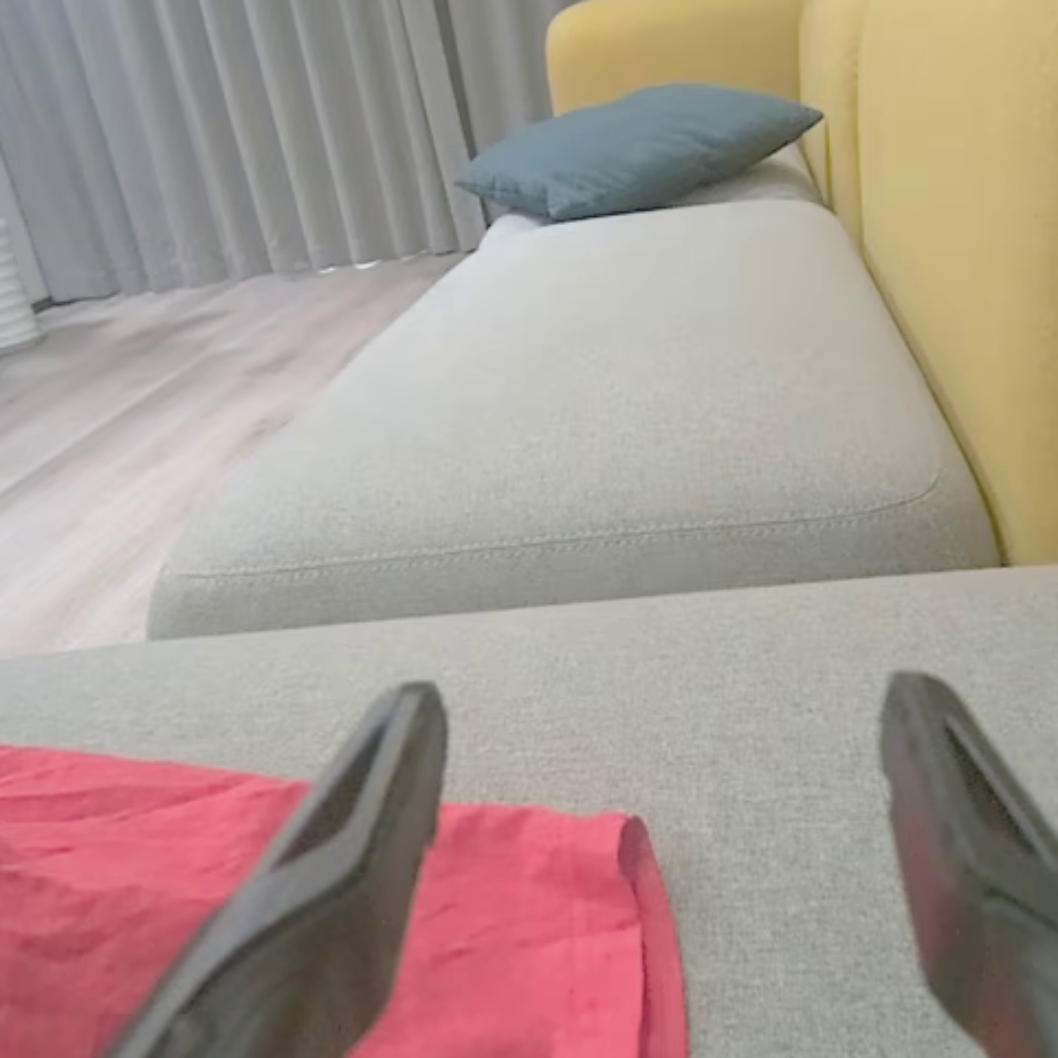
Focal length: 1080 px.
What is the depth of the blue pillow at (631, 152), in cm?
177.6
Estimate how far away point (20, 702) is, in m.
0.492
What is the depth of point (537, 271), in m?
1.283
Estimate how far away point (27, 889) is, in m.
0.230
